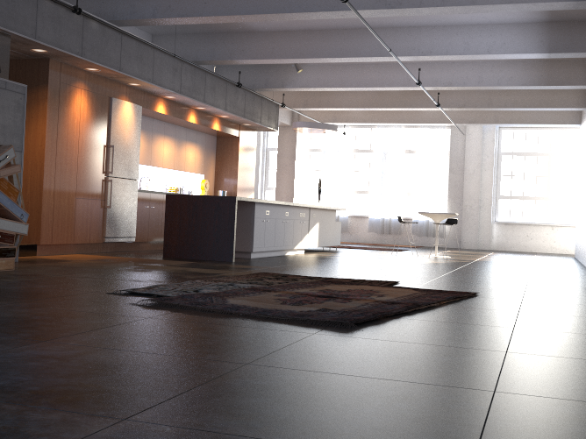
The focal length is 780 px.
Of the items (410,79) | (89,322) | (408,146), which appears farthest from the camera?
(408,146)

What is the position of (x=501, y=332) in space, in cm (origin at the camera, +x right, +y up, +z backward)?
(136, -74, -508)

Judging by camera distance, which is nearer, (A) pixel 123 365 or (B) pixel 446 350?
(A) pixel 123 365

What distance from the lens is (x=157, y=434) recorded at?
2382 mm

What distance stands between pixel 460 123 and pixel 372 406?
1910 cm

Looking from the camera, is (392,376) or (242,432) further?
(392,376)

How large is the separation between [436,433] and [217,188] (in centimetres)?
1507

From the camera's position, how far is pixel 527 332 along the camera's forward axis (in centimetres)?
514

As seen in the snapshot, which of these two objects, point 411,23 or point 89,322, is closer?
point 89,322

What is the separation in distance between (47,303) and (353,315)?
2.15 metres

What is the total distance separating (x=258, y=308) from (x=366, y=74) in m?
11.3

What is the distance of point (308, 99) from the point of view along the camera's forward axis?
768 inches

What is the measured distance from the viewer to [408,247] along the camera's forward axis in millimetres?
22243

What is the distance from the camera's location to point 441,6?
32.5 ft

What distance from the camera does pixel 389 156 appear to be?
24654mm

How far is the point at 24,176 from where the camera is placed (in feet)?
35.0

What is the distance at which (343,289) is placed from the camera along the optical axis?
7.37 m

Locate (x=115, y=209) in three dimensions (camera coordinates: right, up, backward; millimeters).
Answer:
(-2815, 153, -12283)

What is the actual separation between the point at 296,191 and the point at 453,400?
19.8 metres

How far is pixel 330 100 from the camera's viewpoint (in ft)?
63.5

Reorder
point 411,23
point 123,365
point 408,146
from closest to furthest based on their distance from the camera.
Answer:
point 123,365 → point 411,23 → point 408,146

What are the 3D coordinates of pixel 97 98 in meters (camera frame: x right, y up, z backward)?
(-2.97, 1.84, -11.75)

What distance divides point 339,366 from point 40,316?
2.12 m
